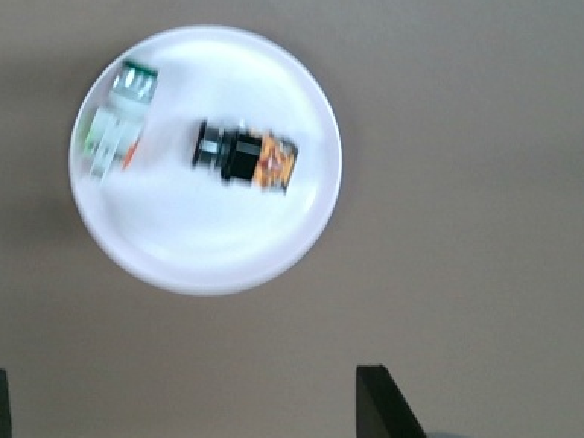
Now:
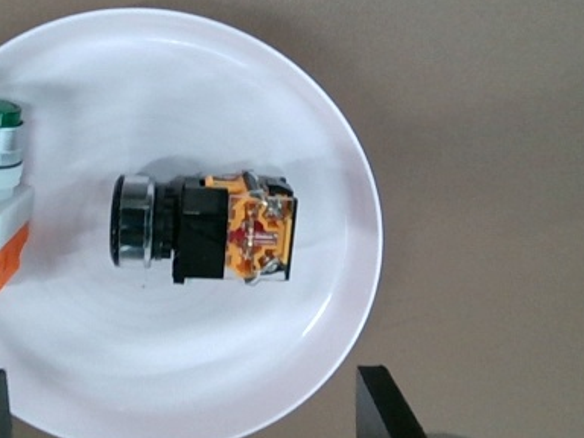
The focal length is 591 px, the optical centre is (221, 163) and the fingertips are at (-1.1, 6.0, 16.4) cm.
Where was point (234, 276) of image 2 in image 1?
[257, 186]
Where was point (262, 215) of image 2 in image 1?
[278, 155]
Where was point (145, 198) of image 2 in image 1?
[217, 133]
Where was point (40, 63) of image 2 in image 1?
[170, 49]
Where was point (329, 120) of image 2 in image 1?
[322, 113]
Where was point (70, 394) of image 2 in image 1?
[142, 245]
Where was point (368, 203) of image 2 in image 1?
[336, 161]
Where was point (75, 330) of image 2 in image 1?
[152, 208]
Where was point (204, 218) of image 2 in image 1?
[248, 150]
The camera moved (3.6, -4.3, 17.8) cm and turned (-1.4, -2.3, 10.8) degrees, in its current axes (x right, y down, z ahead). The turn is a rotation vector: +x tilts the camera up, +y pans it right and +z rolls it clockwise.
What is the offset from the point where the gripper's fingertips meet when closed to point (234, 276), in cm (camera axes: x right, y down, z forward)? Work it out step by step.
Same point in image 1: (257, 186)
Lens distortion: small
With the camera's turn undone = (257, 186) rotated by (1.4, 2.3, -10.8) degrees = (283, 162)
Parallax in y = 162 - 276 = -114 px
Pixels from centre = 162 - 163 = -1 px
Depth = (focal length * move down - pixels from centre * move ahead) / parallax = (591 * (-4.3) - (-1) * 17.8) / (-114) = (-2541.3 - (-17.8)) / (-114) = -2523.5 / (-114) = 22.1 cm
Right of the camera = (x - centre x) * depth / focal length = (234 - 221) * 22.1 / 591 = 0.5 cm
Down from the camera = (y - centre y) * depth / focal length = (276 - 163) * 22.1 / 591 = 4.2 cm
Offset = (right, down, depth) - fingertips = (0.5, 4.2, 22.1) - (-1.1, 6.0, 16.4) = (1.6, -1.8, 5.7) cm
Between the fingers? no
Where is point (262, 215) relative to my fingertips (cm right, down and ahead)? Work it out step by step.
Same point in image 1: (278, 155)
Lens distortion: small
With the camera's turn undone = (278, 155) rotated by (1.4, 2.3, -10.8) degrees = (298, 128)
Parallax in y = 128 - 215 = -87 px
Pixels from centre = 128 - 163 = -35 px
Depth = (focal length * move down - pixels from centre * move ahead) / parallax = (591 * (-4.3) - (-35) * 17.8) / (-87) = (-2541.3 - (-623)) / (-87) = -1918.3 / (-87) = 22.0 cm
Right of the camera = (x - centre x) * depth / focal length = (262 - 221) * 22.0 / 591 = 1.5 cm
Down from the camera = (y - centre y) * depth / focal length = (215 - 163) * 22.0 / 591 = 1.9 cm
Offset = (right, down, depth) - fingertips = (1.5, 1.9, 22.0) - (-1.1, 6.0, 16.4) = (2.6, -4.1, 5.6) cm
Between the fingers? no
